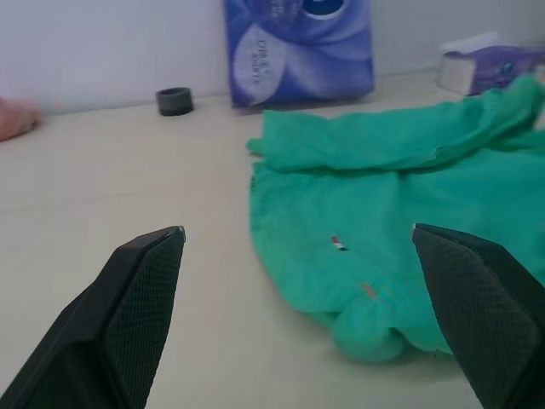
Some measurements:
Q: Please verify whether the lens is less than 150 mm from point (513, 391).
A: Yep
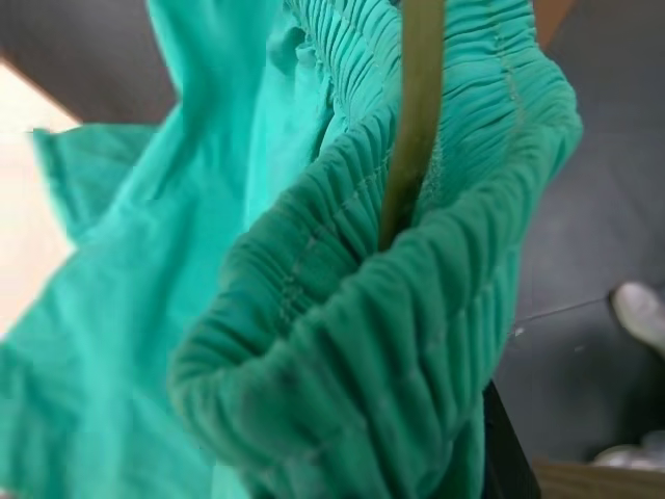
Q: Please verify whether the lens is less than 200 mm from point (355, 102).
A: Yep
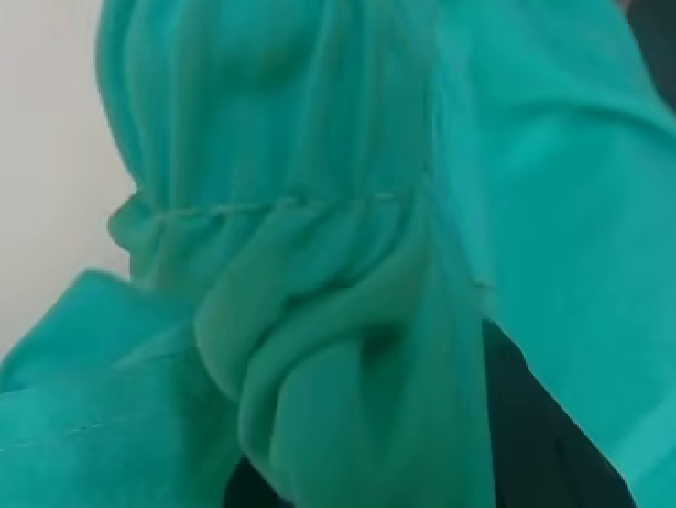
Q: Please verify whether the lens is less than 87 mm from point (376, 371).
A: Yep
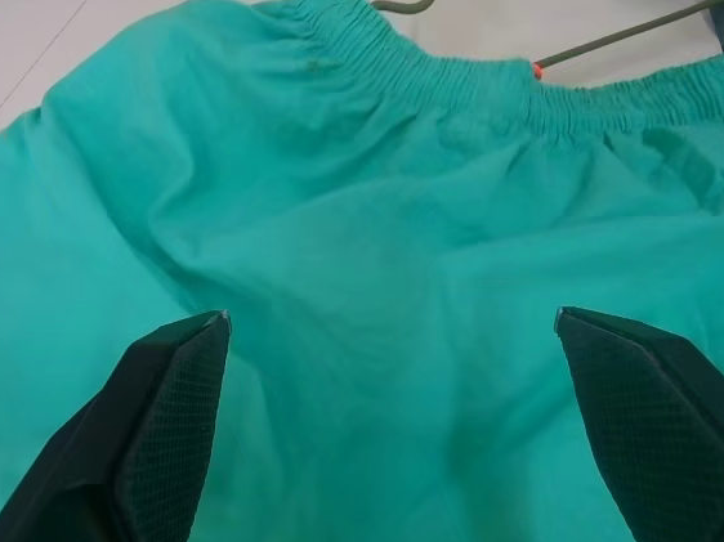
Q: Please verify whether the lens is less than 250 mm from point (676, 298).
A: Yep
